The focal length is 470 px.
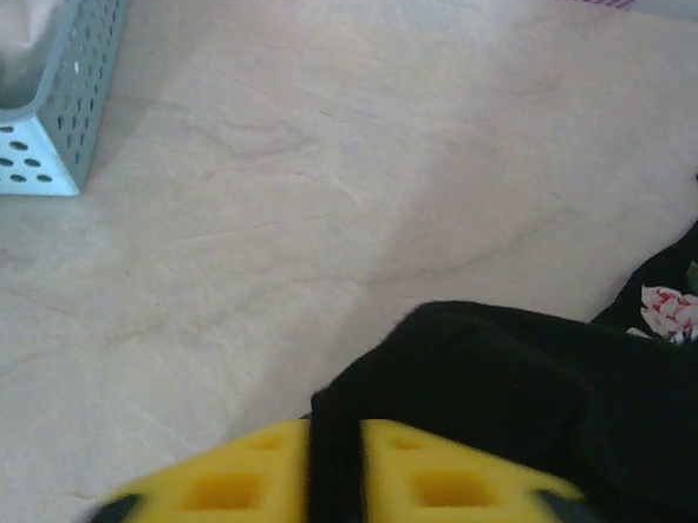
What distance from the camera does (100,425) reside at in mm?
239

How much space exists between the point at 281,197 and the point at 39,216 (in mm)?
155

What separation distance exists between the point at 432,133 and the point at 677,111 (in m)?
0.239

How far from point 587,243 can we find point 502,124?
0.118 metres

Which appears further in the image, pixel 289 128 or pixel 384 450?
pixel 289 128

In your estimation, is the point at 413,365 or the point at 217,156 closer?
the point at 413,365

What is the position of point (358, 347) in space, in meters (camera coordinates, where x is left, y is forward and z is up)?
(-0.006, 0.281, -0.052)

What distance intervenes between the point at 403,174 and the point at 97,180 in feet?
0.699

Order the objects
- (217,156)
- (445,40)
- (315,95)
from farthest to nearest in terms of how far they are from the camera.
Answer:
(445,40) > (315,95) > (217,156)

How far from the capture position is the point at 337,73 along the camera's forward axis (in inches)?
15.07

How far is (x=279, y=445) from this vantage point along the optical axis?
0.077 metres

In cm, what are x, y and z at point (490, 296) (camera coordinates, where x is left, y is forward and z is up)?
(-9.4, 31.1, -2.4)

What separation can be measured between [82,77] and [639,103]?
450 millimetres

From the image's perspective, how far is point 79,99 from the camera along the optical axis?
0.926ft

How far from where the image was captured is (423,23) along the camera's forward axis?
16.91 inches

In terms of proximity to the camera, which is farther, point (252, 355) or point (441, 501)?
point (252, 355)

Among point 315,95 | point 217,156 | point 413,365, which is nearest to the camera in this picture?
point 413,365

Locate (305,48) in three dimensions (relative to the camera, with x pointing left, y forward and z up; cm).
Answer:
(3.7, 39.0, 17.9)

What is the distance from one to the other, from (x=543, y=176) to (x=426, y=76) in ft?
0.423

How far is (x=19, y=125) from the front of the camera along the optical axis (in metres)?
0.230

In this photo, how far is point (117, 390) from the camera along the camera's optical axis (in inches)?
9.79

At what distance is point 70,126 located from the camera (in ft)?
0.881

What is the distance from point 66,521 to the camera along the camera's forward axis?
0.715ft
